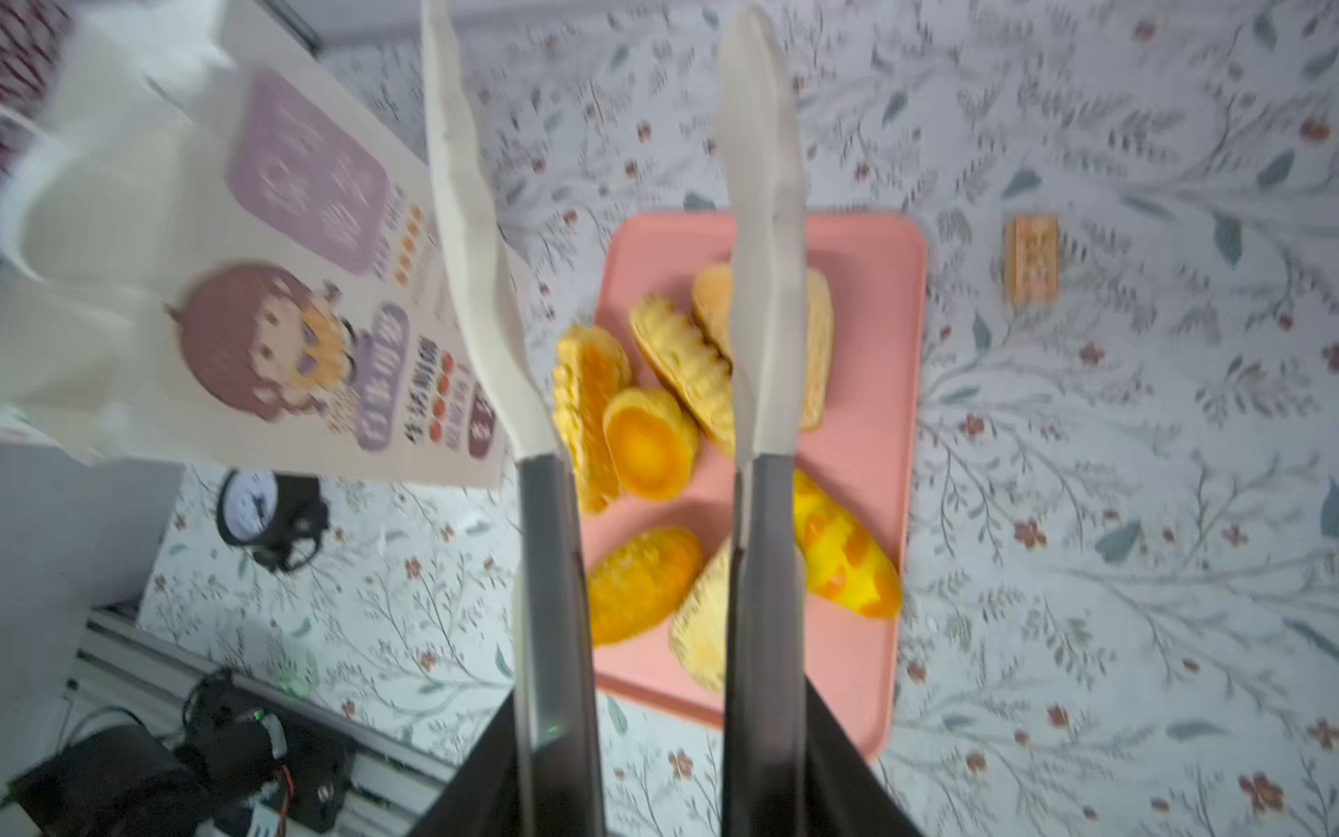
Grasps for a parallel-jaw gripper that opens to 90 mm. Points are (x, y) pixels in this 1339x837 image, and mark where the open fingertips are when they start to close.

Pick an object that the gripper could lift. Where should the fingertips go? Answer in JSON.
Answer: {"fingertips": [[988, 263], [1068, 262]]}

